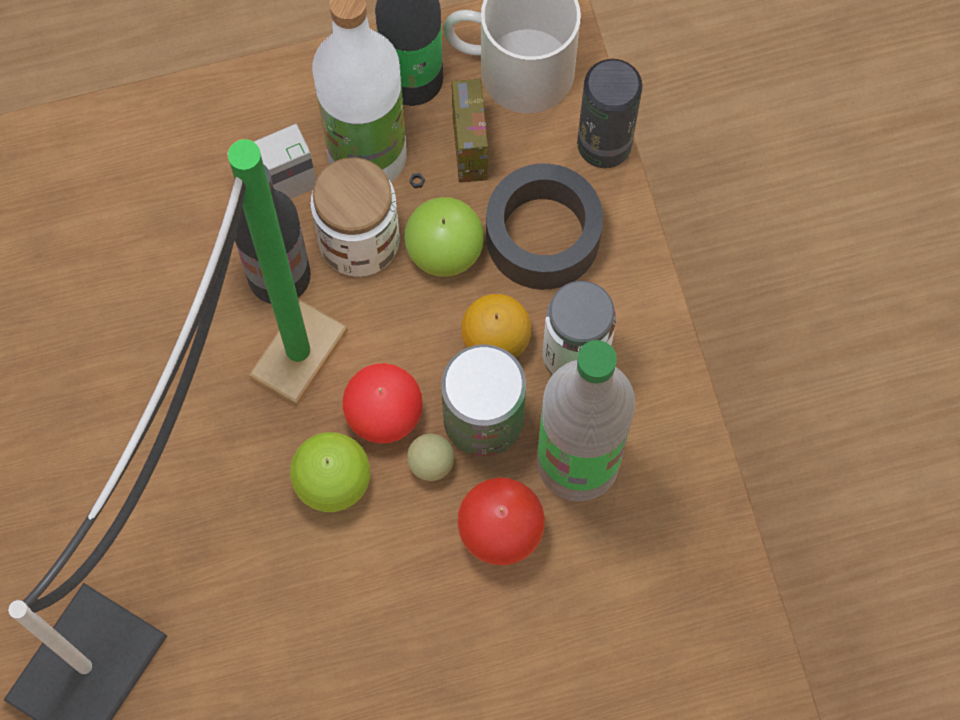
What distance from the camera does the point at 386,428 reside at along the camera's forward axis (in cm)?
175.0

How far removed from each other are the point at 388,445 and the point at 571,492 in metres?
0.18

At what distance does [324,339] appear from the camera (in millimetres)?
1817

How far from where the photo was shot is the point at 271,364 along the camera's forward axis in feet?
5.93

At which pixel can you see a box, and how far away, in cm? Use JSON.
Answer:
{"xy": [470, 130], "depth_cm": 181.3}

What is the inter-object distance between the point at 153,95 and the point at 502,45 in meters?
0.34

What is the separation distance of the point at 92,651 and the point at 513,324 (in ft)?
1.55

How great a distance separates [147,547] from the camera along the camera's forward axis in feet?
5.81

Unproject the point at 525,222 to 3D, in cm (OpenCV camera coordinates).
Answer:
(4.3, -13.1, 186.9)

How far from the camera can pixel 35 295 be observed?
184.6 cm

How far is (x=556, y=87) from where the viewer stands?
73.62 inches

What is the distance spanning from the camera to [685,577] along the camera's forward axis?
176.2 centimetres

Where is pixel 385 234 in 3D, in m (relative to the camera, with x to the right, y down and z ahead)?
(-0.086, -0.114, 1.780)

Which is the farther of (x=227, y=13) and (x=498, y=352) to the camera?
(x=227, y=13)

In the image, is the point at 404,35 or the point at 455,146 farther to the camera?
the point at 455,146

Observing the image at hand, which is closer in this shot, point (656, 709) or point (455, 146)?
point (656, 709)

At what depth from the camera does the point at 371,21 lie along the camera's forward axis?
114.96 inches

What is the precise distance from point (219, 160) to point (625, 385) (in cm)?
51.3

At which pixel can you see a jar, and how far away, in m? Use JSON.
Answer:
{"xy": [355, 216], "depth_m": 1.746}
